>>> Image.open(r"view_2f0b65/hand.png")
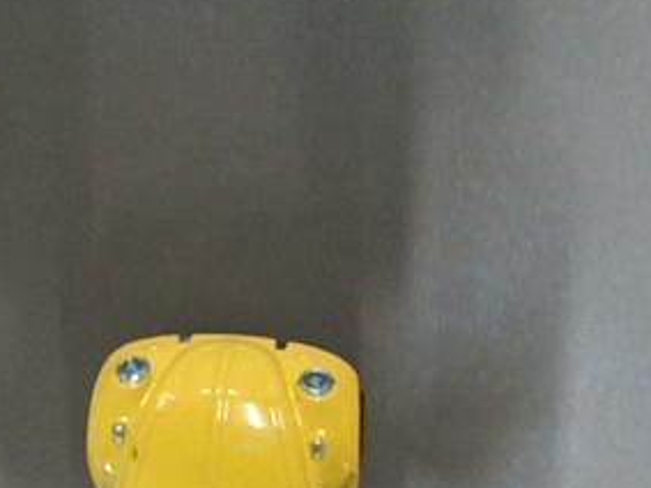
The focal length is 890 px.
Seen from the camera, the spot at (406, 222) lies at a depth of 16 cm.
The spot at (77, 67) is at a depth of 16 cm.
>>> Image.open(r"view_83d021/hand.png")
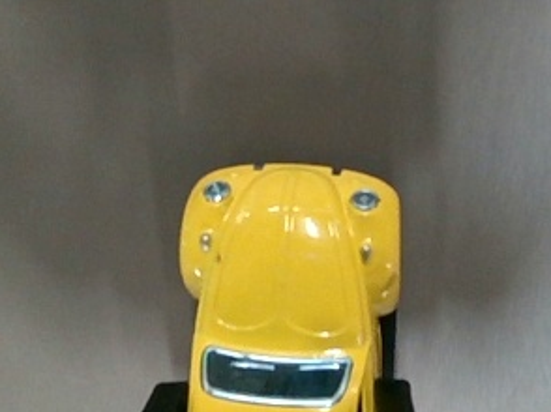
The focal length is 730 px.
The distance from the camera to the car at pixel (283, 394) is 14 cm.
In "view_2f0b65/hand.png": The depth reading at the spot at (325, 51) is 16 cm.
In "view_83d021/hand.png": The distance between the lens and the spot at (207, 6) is 16 cm.
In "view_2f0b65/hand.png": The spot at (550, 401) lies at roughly 16 cm from the camera.
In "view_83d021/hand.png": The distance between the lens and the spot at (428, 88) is 15 cm.
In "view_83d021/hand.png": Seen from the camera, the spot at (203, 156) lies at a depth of 17 cm.
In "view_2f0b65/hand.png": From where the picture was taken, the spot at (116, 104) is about 16 cm away.
